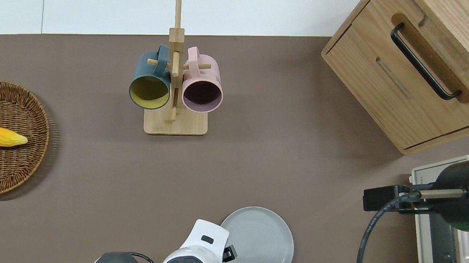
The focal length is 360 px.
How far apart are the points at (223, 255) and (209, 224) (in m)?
0.109
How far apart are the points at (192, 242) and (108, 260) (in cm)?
15.3
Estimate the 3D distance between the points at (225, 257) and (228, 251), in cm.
1.2
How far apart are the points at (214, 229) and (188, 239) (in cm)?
4.8
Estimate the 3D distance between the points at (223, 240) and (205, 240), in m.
0.032
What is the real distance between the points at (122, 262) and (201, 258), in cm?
12.5
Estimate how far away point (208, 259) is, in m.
0.504
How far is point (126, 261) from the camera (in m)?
0.539
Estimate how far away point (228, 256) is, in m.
0.703
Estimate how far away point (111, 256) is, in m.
0.533
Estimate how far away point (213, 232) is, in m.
0.624
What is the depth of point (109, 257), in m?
0.533
